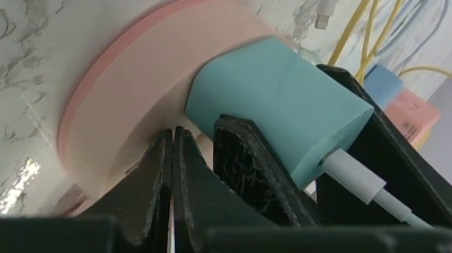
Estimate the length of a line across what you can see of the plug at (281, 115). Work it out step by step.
Physical size ~ 4.6 cm
Endpoints: (209, 63), (332, 152)
Size in pixels = sqrt((332 - 209)**2 + (152 - 63)**2) = 152 px
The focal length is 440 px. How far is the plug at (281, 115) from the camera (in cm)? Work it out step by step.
Depth = focal length * physical size / size in pixels = 440 * 4.6 / 152 = 13.3 cm
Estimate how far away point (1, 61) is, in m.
0.124
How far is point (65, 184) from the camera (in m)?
0.186
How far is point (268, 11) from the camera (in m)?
0.206
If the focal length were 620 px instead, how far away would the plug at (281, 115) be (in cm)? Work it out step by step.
Depth = focal length * physical size / size in pixels = 620 * 4.6 / 152 = 18.8 cm
